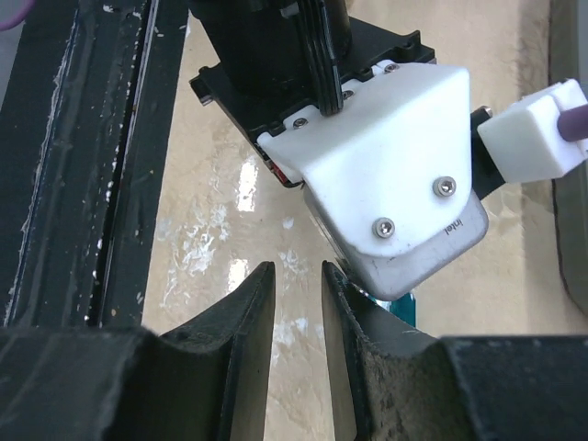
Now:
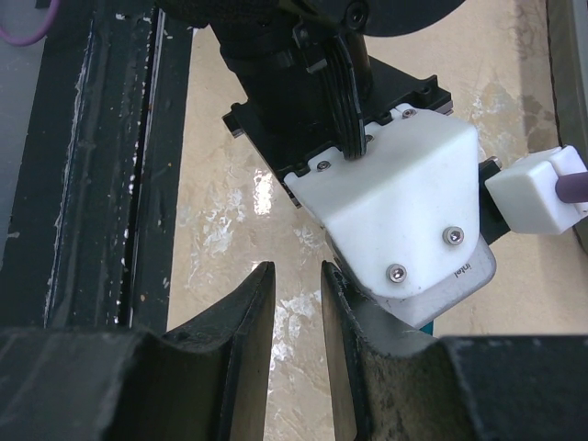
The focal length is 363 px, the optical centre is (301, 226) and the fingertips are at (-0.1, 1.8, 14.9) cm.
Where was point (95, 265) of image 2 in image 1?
[63, 276]
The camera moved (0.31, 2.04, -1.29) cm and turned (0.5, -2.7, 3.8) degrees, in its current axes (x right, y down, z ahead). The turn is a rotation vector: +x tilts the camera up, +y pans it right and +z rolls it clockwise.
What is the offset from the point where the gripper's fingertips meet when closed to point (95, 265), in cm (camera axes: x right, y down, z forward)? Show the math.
In image 1: (63, 276)
Lens distortion: small
Corrected for the turn = (63, 276) rotated by (-0.5, 2.7, -3.8) degrees = (90, 292)
Disparity in y = 292 - 265 = 27 px
Pixels from centre = 292 - 226 = 66 px
Depth = (focal length · move down - pixels from centre · move ahead) / disparity = (363 · 2.04 - 66 · (-1.29)) / 27 = (740.52 - (-85.14)) / 27 = 825.66 / 27 = 30.6 cm
Right of the camera ≈ -17.6 cm
Down from the camera ≈ 3.4 cm
From the fingertips = (right, down, depth) - fingertips = (-17.6, 3.4, 30.6) - (-0.1, 1.8, 14.9) = (-17.5, 1.6, 15.7) cm
Between the fingers? no
